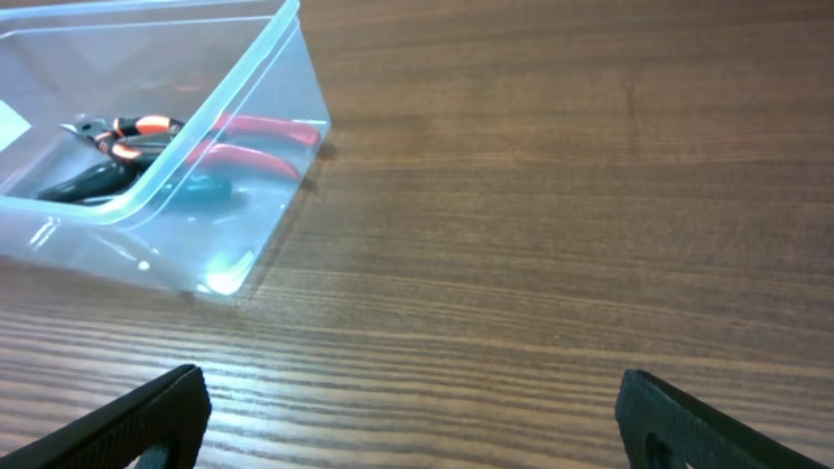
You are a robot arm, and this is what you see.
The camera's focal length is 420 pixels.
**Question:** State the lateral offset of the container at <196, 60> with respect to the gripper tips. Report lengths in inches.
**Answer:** Best guess: 6.9 inches to the left.

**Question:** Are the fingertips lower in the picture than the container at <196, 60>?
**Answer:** Yes.

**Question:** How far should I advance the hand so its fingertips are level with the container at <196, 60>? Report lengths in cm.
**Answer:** About 29.0 centimeters, forward only.

